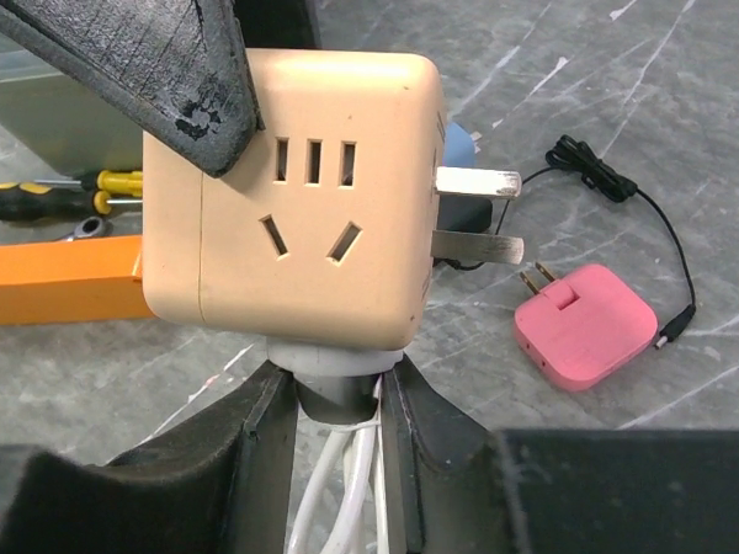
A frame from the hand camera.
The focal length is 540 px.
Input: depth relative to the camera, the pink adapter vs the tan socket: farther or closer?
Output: farther
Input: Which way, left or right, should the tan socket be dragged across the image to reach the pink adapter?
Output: right
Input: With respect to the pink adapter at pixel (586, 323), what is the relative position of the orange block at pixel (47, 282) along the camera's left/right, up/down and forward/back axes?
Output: 0.310 metres left; 0.023 metres up; 0.030 metres forward
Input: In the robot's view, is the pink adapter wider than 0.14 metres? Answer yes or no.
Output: no
